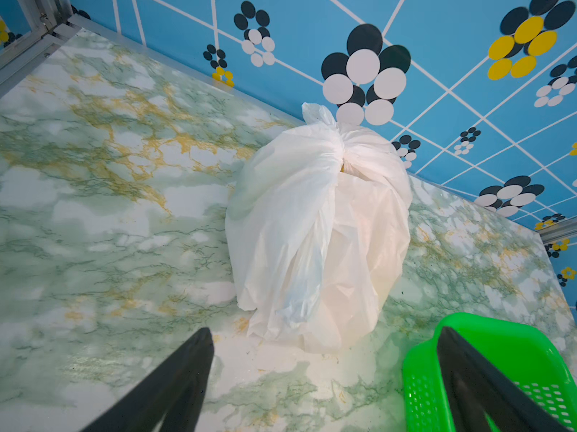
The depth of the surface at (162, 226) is 12.0 inches.
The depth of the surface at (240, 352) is 11.1 inches.
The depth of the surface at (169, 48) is 16.4 inches.
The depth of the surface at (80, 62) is 13.8 inches.
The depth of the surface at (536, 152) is 17.1 inches.
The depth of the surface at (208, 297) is 11.5 inches.
